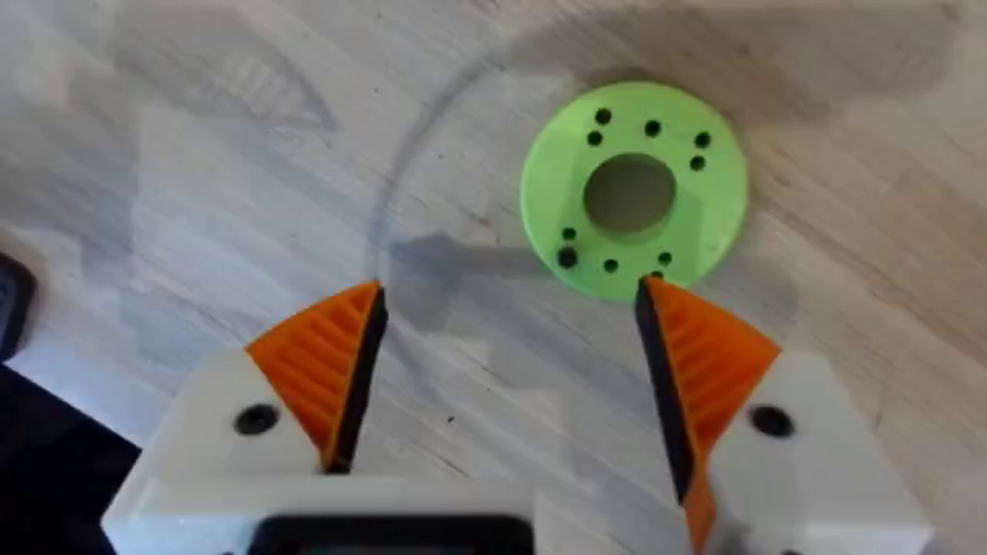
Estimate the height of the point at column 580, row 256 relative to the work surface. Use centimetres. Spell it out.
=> Two centimetres.
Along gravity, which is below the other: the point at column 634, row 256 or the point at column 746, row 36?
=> The point at column 746, row 36.
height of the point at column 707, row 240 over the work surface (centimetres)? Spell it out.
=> Two centimetres.
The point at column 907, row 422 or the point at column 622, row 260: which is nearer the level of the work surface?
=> The point at column 907, row 422.
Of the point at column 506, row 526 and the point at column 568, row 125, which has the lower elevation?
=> The point at column 568, row 125.
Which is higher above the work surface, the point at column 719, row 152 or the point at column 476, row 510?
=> The point at column 476, row 510.
